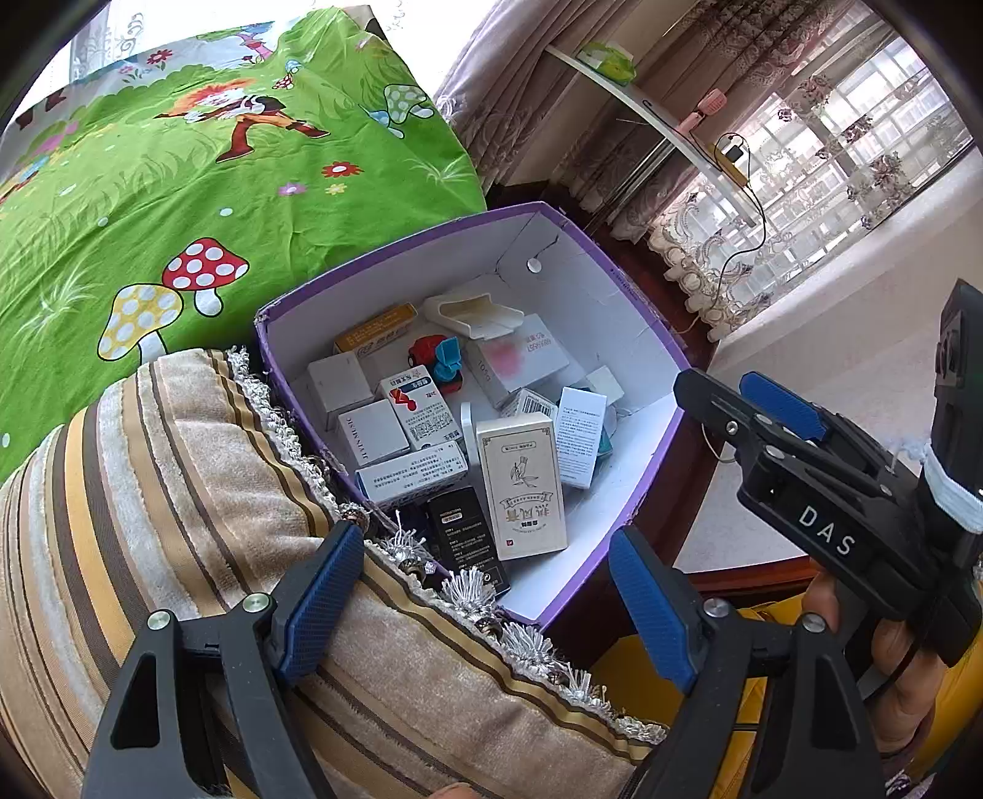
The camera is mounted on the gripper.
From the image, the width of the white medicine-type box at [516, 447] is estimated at five centimetres.
